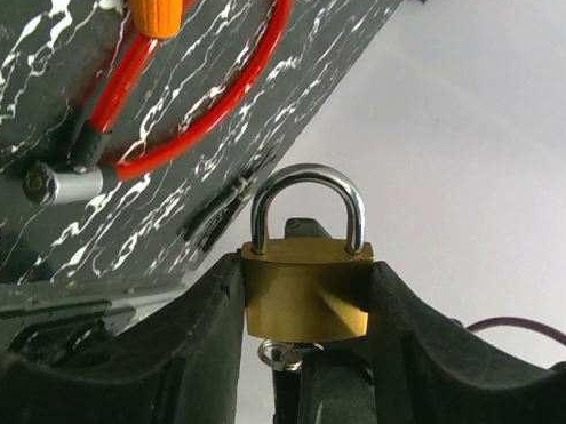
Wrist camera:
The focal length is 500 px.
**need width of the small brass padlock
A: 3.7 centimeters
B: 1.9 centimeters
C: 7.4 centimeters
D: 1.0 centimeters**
A

